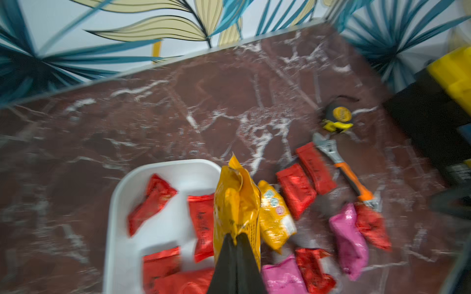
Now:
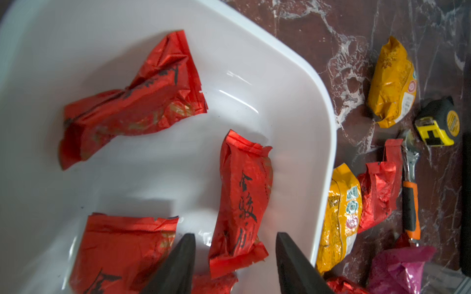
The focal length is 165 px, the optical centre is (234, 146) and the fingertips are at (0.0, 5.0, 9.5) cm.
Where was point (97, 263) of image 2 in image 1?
[149, 274]
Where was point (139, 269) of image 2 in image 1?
[166, 272]
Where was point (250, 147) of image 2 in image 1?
[202, 198]
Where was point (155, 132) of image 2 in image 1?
[158, 212]
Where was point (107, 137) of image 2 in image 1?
[141, 222]
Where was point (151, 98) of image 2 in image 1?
[153, 200]
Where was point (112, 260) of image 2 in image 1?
[155, 271]
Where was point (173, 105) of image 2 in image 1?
[161, 198]
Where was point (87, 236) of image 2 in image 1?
[144, 265]
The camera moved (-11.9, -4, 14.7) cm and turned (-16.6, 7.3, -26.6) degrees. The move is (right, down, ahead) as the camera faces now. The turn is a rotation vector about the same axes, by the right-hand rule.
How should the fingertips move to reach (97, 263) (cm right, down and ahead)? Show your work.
In image 1: (149, 274)
Lens distortion: small, but non-square pixels can throw off triangulation
Depth by eye ≈ 9.4 cm
Right of the camera ≈ -7.9 cm
Down from the camera ≈ 6.3 cm
From the fingertips = (right, down, depth) - fingertips = (-7.9, 6.3, 9.4) - (0.0, 5.0, 9.5) = (-7.9, 1.3, -0.1) cm
Is that point where the fingertips would close? no
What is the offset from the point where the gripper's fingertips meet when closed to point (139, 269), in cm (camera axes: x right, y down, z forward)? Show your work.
In image 1: (166, 272)
Lens distortion: small, but non-square pixels can throw off triangulation
Depth by eye ≈ 10.1 cm
Right of the camera ≈ -5.9 cm
Down from the camera ≈ 7.1 cm
From the fingertips = (right, down, depth) - fingertips = (-5.9, 7.1, 10.1) - (0.0, 5.0, 9.5) = (-5.9, 2.1, 0.6) cm
Is that point where the fingertips would close? no
